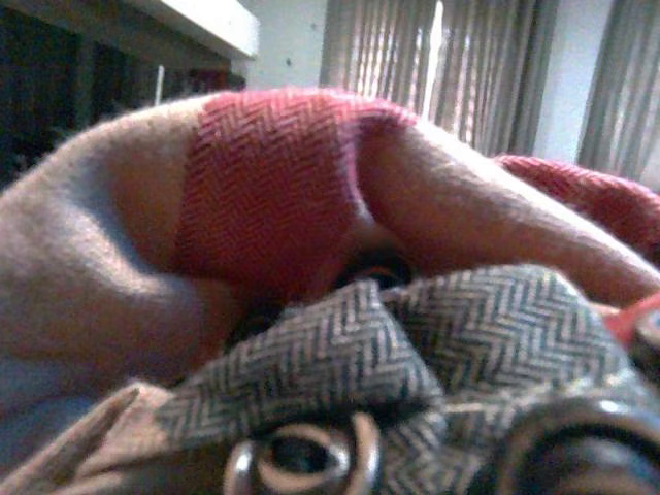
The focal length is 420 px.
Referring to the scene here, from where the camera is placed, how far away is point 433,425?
0.06 m

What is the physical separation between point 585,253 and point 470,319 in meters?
0.02

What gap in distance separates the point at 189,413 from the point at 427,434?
0.04m

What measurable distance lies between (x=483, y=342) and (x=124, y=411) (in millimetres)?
56

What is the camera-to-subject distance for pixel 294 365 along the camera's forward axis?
0.197 feet

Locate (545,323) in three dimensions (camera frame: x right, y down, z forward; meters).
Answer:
(0.032, 0.011, 0.063)

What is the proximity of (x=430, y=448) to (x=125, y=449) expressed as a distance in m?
0.04

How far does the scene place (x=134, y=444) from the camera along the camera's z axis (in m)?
0.06

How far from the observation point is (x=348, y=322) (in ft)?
0.20

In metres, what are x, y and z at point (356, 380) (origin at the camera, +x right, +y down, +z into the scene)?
(0.004, 0.020, 0.062)

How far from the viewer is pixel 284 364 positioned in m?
0.06

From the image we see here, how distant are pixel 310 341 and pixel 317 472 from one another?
0.065 ft

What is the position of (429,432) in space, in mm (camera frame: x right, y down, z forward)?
(14, 27, 61)

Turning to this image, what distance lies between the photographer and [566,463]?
5.0cm

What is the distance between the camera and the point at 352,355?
0.06 m

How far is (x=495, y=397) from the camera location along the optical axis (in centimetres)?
6.2

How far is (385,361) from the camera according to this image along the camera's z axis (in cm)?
6.3
